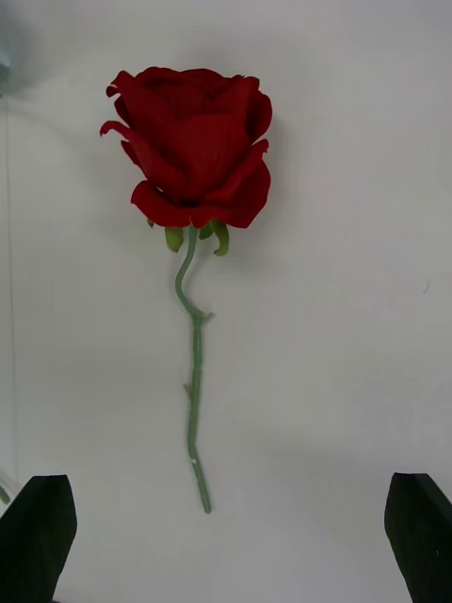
* **the rose @ (x=192, y=145) depth:** 16.1 centimeters
* **the spot at pixel (x=434, y=247) z distance from camera:** 21.3 centimeters
* **the spot at pixel (x=365, y=428) distance to camera:** 25.4 centimeters
* **the spot at pixel (x=273, y=555) or the spot at pixel (x=109, y=585) nearer camera:** the spot at pixel (x=273, y=555)
* **camera depth of the spot at pixel (x=298, y=366):** 24.9 centimeters
* **the spot at pixel (x=346, y=172) z distance from camera:** 20.9 centimeters
* **estimated depth of the spot at pixel (x=341, y=288):** 22.9 centimeters
* **distance from the rose @ (x=192, y=145) to the spot at pixel (x=434, y=247):** 15.0 centimeters
